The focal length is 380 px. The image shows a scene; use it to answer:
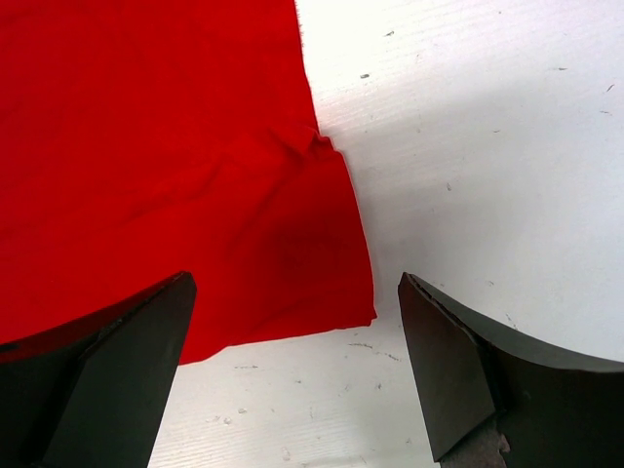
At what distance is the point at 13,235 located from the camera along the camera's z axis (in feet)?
0.749

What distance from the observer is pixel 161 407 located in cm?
11.8

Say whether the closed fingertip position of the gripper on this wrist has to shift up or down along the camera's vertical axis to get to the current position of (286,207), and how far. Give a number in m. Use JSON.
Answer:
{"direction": "up", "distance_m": 0.035}

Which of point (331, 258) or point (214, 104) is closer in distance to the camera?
point (214, 104)

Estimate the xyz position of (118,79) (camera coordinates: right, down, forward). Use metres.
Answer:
(-0.099, -0.082, 0.194)

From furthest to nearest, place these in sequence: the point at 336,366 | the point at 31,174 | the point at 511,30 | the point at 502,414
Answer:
1. the point at 336,366
2. the point at 31,174
3. the point at 511,30
4. the point at 502,414

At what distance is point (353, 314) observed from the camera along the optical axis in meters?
0.236

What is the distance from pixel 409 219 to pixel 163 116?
0.476ft

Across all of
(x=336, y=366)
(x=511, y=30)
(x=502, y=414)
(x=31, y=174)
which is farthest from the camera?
(x=336, y=366)

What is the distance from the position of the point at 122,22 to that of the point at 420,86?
0.493 feet

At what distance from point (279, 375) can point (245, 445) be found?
0.073 m

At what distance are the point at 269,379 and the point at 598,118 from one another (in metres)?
0.247

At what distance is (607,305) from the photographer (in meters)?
0.231

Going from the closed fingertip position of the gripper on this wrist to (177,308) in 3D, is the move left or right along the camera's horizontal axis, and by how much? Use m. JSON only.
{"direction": "left", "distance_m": 0.040}

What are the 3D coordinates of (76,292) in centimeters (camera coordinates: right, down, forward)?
(-15.0, 3.3, 24.0)

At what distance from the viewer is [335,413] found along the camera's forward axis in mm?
273

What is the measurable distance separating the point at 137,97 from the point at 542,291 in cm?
25.5

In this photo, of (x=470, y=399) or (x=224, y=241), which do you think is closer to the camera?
(x=470, y=399)

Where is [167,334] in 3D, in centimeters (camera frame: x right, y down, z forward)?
(-4.6, 3.0, 12.1)

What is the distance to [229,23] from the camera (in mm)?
182

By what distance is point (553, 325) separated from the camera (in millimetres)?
238

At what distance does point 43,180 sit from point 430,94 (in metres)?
0.218

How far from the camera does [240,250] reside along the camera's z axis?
226 millimetres

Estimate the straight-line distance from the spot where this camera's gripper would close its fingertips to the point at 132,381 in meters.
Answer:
0.068

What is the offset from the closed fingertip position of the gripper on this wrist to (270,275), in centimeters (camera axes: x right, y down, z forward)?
(-1.9, 0.5, 8.1)

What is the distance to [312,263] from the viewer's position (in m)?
0.226

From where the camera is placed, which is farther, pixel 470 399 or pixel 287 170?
pixel 287 170
